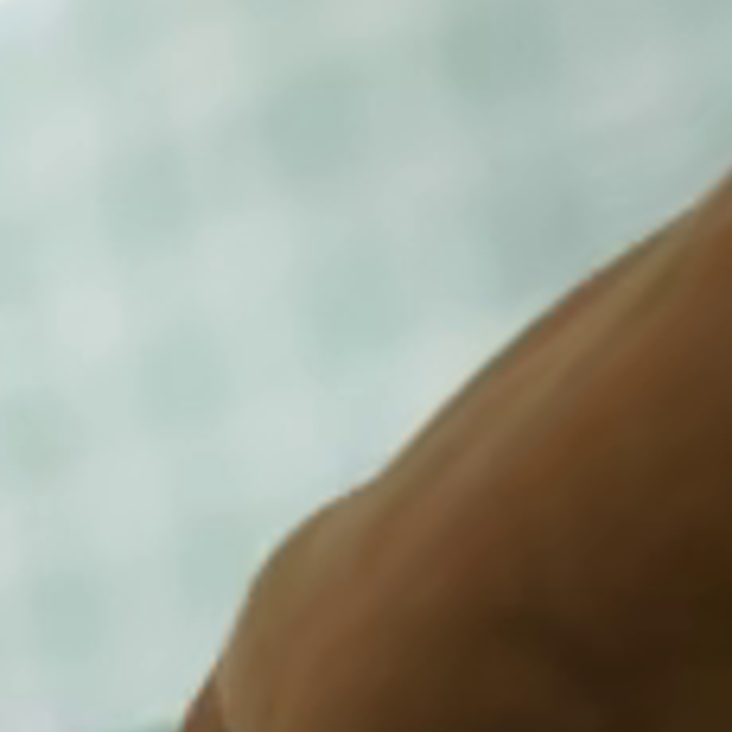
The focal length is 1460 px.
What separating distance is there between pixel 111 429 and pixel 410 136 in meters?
0.175

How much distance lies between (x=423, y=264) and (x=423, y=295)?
0.039 ft

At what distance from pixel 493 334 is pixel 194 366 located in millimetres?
128

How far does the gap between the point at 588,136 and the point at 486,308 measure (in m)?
0.070

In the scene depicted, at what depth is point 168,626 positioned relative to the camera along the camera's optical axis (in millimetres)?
596

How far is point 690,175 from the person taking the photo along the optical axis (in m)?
0.507

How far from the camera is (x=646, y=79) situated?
1.690ft

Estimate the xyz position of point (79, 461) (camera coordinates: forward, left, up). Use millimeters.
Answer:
(614, 122, -40)

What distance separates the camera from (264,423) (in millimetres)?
577

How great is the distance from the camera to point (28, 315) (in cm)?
62.6

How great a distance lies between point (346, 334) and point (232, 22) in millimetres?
132

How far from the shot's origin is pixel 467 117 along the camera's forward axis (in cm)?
54.3

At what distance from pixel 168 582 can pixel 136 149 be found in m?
0.179

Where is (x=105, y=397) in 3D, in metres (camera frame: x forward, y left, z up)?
(0.609, 0.110, -0.013)

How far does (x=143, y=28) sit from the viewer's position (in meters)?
0.598

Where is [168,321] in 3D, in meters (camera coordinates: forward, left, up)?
(0.597, 0.081, 0.018)

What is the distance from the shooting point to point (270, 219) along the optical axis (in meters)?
0.585

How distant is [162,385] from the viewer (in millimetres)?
597
